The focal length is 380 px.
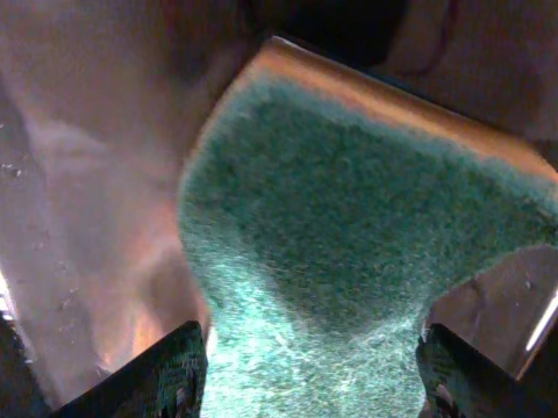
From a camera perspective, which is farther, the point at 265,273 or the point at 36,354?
the point at 36,354

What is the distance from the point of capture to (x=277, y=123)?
0.203 ft

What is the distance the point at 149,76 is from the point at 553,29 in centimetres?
9.0

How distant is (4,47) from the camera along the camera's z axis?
9.1 centimetres

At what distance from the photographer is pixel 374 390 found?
0.098 meters

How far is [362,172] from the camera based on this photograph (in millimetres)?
64

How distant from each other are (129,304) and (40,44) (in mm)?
81

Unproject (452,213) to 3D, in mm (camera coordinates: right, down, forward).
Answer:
(32, 1, 66)

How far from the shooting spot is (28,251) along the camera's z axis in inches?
4.83

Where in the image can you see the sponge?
[369,232]

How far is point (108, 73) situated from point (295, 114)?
0.054 m

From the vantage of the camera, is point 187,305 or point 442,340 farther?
point 187,305

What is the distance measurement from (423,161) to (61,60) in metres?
0.084

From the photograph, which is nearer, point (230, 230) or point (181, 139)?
point (230, 230)

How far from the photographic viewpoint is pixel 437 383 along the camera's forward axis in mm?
86

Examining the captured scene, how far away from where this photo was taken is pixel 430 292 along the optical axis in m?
0.078

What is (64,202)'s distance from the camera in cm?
11.2

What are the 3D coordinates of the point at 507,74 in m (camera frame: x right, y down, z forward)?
(0.051, -0.030, 0.080)
